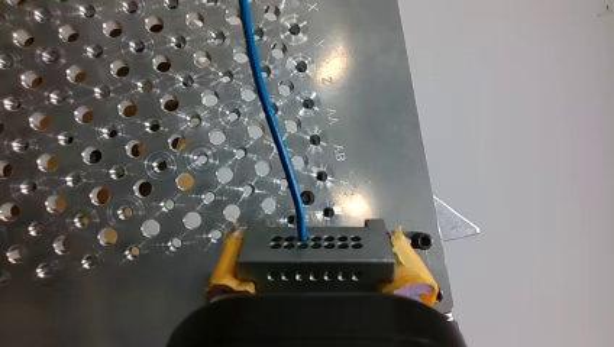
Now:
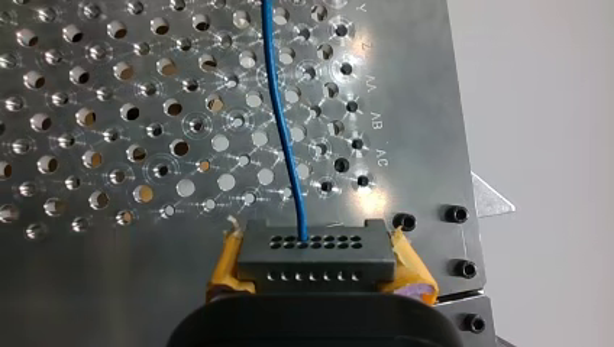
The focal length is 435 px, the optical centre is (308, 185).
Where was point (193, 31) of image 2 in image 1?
[154, 72]
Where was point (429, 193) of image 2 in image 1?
[394, 220]
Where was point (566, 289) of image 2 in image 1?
[533, 306]
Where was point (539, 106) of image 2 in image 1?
[498, 130]
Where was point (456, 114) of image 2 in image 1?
[417, 143]
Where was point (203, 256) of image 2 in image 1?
[171, 295]
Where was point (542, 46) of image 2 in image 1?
[498, 73]
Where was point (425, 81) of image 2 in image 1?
[385, 112]
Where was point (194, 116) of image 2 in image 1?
[158, 156]
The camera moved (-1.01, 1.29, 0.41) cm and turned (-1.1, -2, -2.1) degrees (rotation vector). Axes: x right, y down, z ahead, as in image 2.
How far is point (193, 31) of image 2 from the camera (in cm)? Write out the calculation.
Same point in image 1: (154, 72)
Lens distortion: small
Corrected for the turn = (154, 72) rotated by (1.1, 2, 2.1) degrees = (174, 59)
Disparity in y = 59 - 31 = 28 px
Pixels from centre = 59 - 185 = -126 px
Depth = (focal length * move down - pixels from centre * move ahead) / disparity = (435 * 1.29 - (-126) * 0.41) / 28 = (561.15 - (-51.66)) / 28 = 612.81 / 28 = 21.9 cm
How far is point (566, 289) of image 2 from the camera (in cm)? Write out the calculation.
Same point in image 1: (533, 306)
Lens distortion: small
Corrected for the turn = (533, 306) rotated by (1.1, 2, 2.1) degrees = (547, 308)
Disparity in x = 547 - 566 = -19 px
Pixels from centre = 547 - 308 = 239 px
Depth = (focal length * move right - pixels from centre * move ahead) / disparity = (435 * (-1.01) - 239 * 0.41) / (-19) = (-439.35 - 97.99) / (-19) = -537.34 / (-19) = 28.3 cm
